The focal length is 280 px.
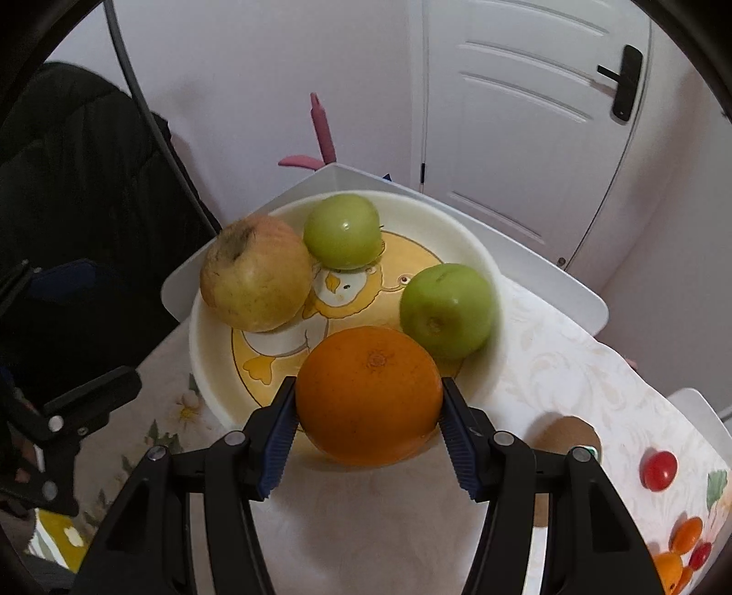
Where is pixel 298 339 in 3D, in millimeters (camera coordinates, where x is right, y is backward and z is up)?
(-43, -175, -18)

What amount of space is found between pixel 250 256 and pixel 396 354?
0.296 feet

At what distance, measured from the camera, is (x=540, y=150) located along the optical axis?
0.709 metres

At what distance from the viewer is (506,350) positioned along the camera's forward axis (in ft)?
0.439

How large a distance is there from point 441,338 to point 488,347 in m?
0.029

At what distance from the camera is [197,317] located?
0.507 ft

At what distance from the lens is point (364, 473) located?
0.443 ft

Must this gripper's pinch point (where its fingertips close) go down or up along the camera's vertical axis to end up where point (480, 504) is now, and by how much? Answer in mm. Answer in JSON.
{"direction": "down", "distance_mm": 69}

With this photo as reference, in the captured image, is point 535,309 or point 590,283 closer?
point 535,309

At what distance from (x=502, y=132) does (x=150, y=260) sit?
1078mm

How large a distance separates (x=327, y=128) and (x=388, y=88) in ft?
2.282

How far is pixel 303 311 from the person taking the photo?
186 mm

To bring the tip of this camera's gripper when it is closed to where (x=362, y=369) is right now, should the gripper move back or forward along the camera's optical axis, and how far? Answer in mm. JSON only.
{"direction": "back", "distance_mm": 36}

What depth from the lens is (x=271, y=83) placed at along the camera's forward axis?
484 millimetres

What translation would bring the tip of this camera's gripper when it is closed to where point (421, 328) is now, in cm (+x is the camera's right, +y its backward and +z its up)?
(2.6, -1.1, 2.8)

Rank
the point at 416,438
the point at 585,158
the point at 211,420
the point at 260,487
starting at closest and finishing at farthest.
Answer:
1. the point at 260,487
2. the point at 416,438
3. the point at 211,420
4. the point at 585,158

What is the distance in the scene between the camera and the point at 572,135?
22.69 inches

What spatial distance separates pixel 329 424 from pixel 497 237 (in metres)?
0.162

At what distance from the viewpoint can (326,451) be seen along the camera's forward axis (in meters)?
0.093

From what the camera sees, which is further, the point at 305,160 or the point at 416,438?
the point at 305,160

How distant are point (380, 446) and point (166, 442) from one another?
159mm

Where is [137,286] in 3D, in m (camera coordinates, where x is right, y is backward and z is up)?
(-0.353, -0.325, 0.040)

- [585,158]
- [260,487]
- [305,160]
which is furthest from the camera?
[585,158]

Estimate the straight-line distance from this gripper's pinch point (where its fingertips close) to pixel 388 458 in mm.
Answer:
41

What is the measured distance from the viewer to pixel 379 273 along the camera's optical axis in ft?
0.658

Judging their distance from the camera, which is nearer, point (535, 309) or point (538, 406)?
point (538, 406)

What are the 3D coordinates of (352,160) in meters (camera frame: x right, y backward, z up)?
(-0.048, -0.870, 0.523)
